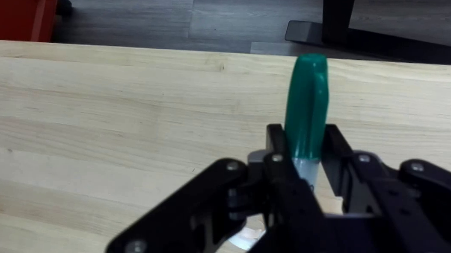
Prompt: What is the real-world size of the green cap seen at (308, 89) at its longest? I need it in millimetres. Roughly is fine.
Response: 52 millimetres

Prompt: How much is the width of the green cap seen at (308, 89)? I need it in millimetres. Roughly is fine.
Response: 20 millimetres

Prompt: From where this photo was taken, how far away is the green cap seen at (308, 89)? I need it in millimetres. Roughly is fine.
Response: 150 millimetres

